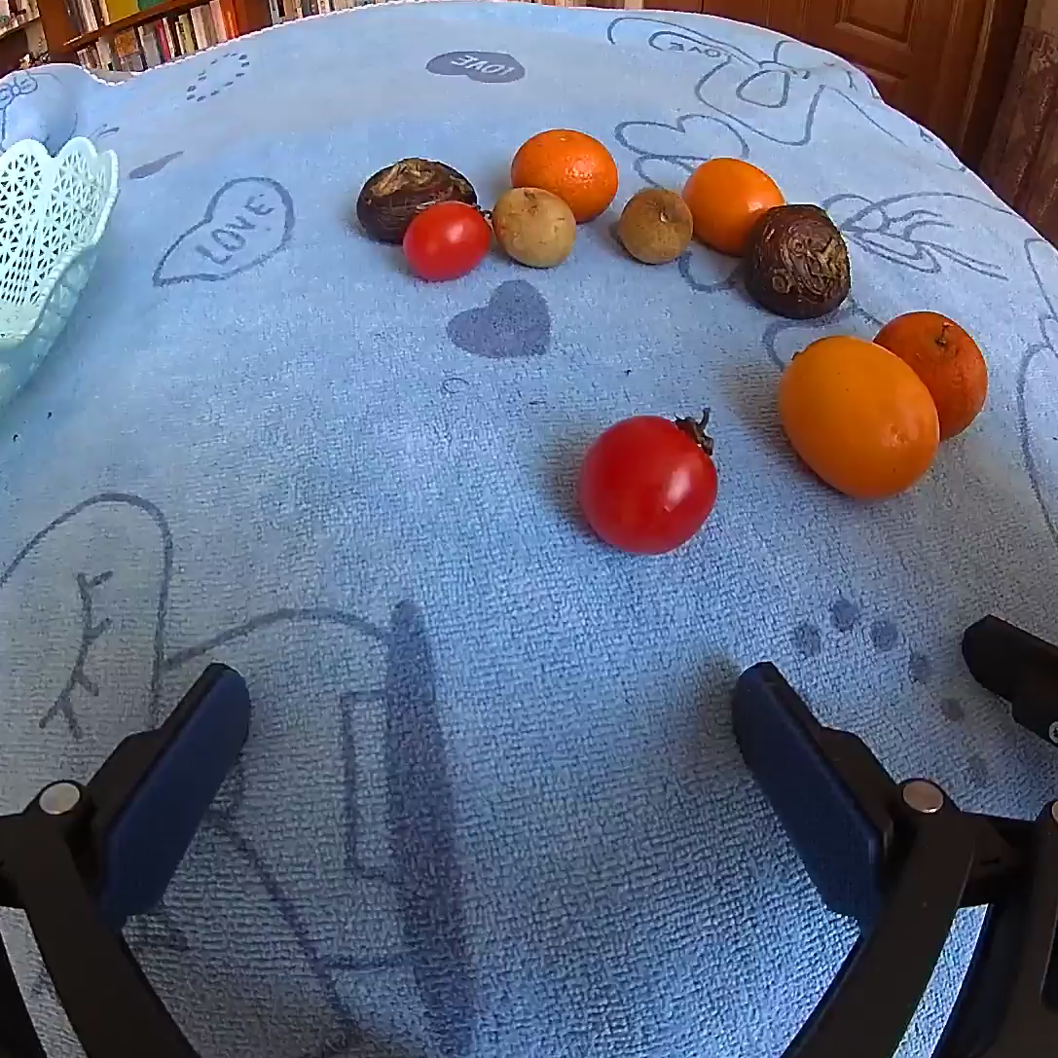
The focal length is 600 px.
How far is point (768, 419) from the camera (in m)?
0.148
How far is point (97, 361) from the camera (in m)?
0.168
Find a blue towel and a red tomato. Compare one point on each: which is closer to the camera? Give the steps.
Blue towel: at (315, 470), depth ≈ 14.1 cm
Red tomato: at (646, 484), depth ≈ 11.4 cm
Compare the depths: 11.4 < 14.1
Answer: red tomato
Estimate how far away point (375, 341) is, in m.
0.167
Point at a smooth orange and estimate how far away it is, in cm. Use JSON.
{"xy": [859, 416], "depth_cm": 11.6}
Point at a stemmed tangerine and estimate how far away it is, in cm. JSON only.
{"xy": [940, 368], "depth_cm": 12.5}
